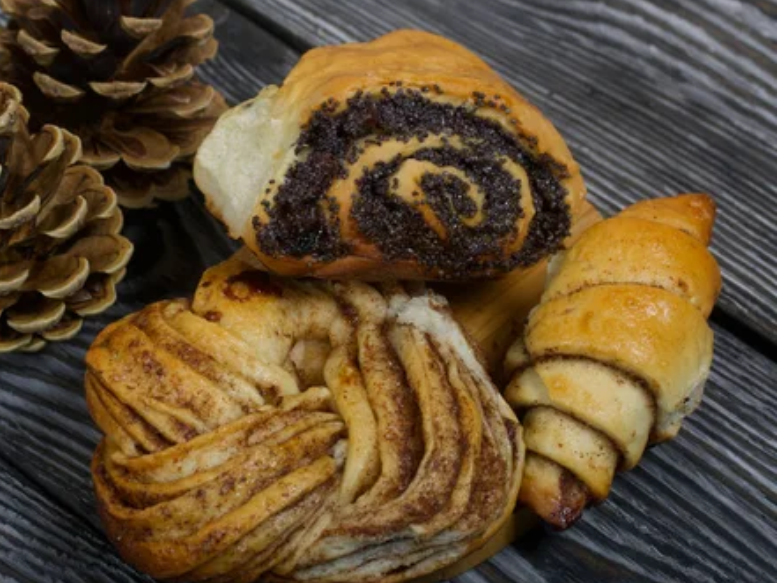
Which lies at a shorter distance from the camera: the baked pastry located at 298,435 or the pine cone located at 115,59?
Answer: The baked pastry
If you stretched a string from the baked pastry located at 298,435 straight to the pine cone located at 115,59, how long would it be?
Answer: Approximately 5 inches
